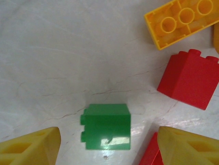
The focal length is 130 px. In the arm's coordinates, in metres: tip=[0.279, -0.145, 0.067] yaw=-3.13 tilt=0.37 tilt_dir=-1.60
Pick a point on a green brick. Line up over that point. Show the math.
Green brick: pixel (106, 127)
Going straight down, the gripper lands at: (108, 124)
Gap right in the image ≈ -0.001 m
Gap up in the image ≈ -0.002 m
Image right, in the arm's axes = (cos(yaw), sin(yaw)) = (cos(-3.13), sin(-3.13)) = (-1.000, -0.012)
Image up, in the arm's axes = (-sin(yaw), cos(yaw)) = (0.012, -1.000)
Move = gap right * image right + gap up * image up = -0.001 * (-1.000, -0.012) + (-0.002) * (0.012, -1.000) = (0.001, 0.002) m
New position = tip + move = (0.279, -0.145) + (0.001, 0.002) = (0.280, -0.143) m
Length of the move = sqrt(0.001^2 + 0.002^2) = 0.002 m
Lined up before the move (within 0.02 m)? 0.002 < 0.02, so yes
